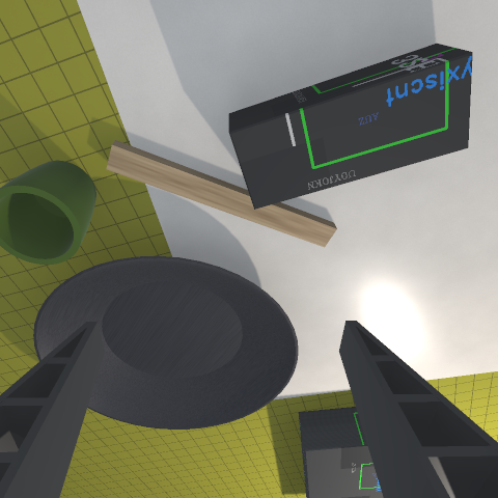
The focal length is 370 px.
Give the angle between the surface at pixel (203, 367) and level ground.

Roughly 0 degrees

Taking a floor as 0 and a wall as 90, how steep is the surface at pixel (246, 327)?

Roughly 26 degrees

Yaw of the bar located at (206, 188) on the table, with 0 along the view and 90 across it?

Roughly 62 degrees

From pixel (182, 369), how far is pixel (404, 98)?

Roughly 27 centimetres

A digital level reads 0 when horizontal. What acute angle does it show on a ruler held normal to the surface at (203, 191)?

Roughly 90 degrees

